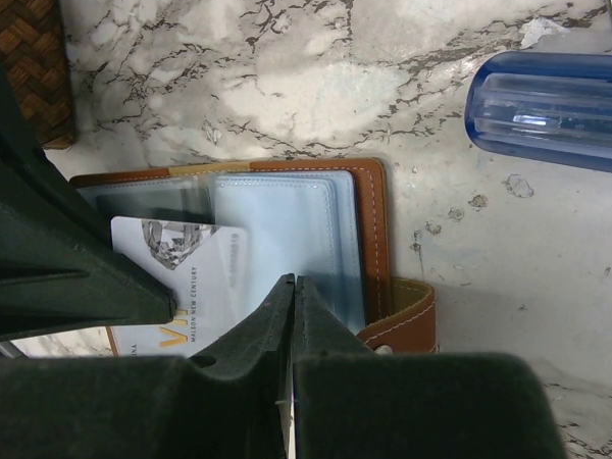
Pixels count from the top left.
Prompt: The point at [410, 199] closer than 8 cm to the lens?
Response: No

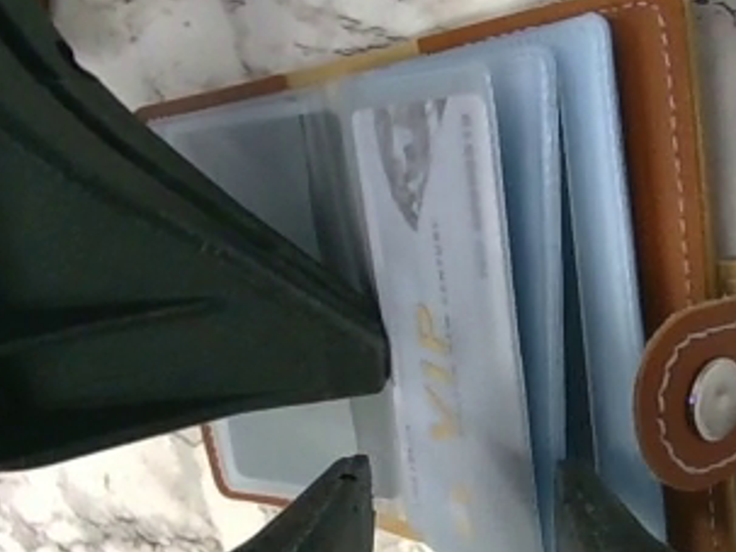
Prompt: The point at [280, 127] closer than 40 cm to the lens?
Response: Yes

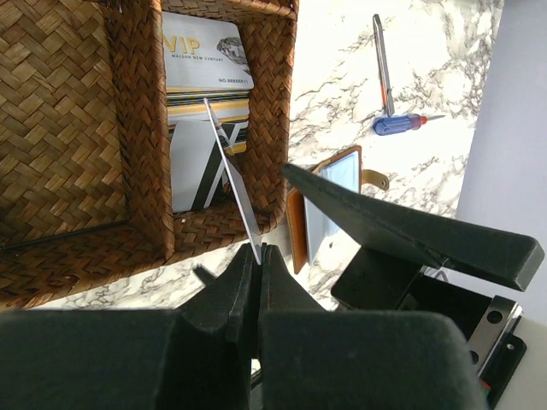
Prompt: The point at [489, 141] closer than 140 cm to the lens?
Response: Yes

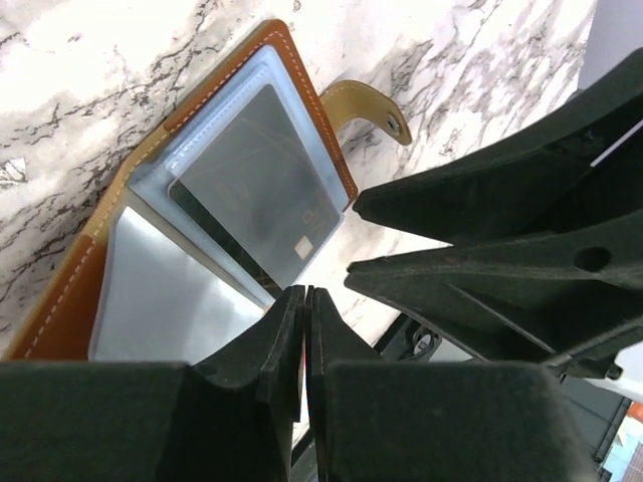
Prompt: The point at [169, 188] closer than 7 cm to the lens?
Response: No

